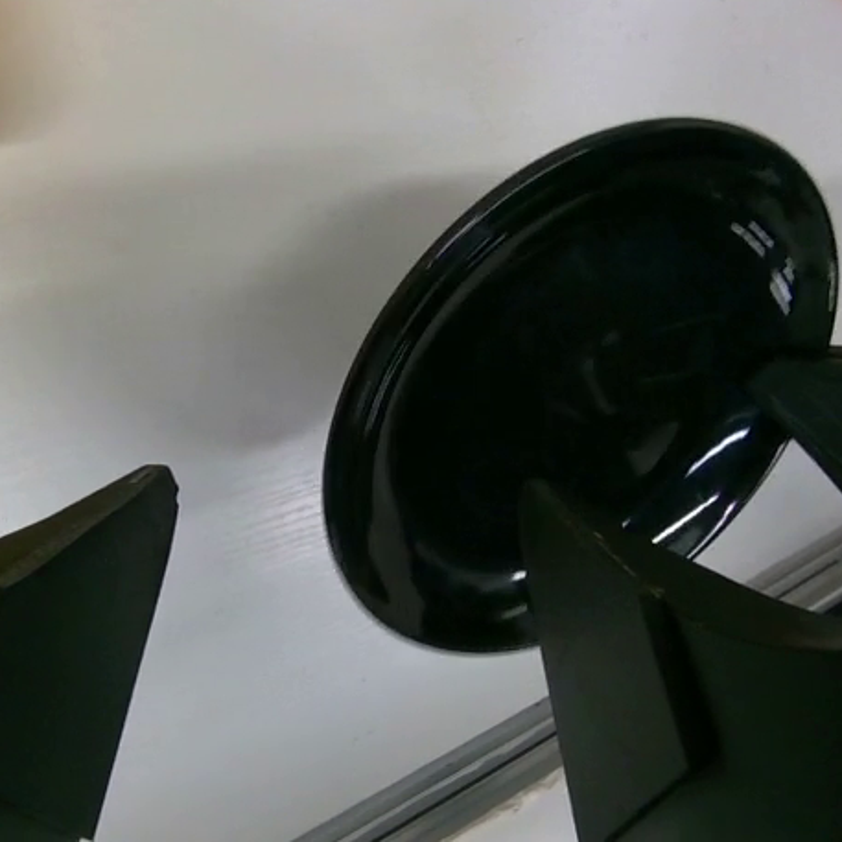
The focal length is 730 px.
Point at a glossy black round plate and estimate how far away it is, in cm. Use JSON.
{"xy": [575, 339], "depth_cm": 19.1}
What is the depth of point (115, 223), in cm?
24.2
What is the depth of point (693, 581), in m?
0.09
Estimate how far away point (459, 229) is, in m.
0.15
